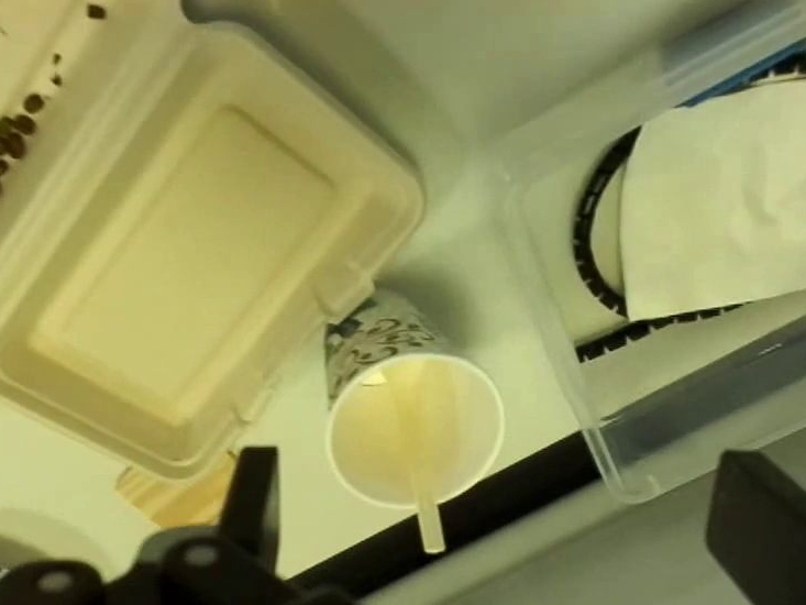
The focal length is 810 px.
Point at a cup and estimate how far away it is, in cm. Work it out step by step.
Pixel: (417, 425)
Endpoints: (325, 344), (473, 484)
Size in pixels = sqrt((473 - 325)^2 + (484 - 344)^2) = 204 px
True size ≈ 11.1 cm
Depth = focal length * true size / size in pixels = 810 * 11.1 / 204 = 44.1 cm
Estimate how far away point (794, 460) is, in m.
0.555
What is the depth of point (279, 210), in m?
0.440
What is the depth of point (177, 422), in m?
0.493
